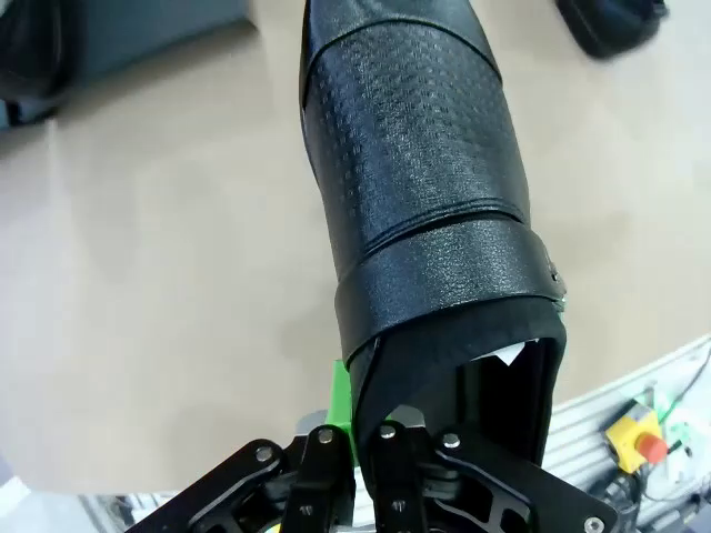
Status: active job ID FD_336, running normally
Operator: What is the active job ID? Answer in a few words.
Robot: FD_336
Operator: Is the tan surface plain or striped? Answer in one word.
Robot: Plain
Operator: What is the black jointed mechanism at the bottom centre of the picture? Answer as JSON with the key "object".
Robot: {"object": "gripper"}
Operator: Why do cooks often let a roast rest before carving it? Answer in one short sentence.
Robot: Resting helps the meat keep its juices when it is cut.
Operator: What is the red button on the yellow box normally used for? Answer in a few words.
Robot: Stopping a machine in an emergency
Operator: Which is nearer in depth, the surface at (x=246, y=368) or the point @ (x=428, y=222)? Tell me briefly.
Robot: Should be the point @ (x=428, y=222).
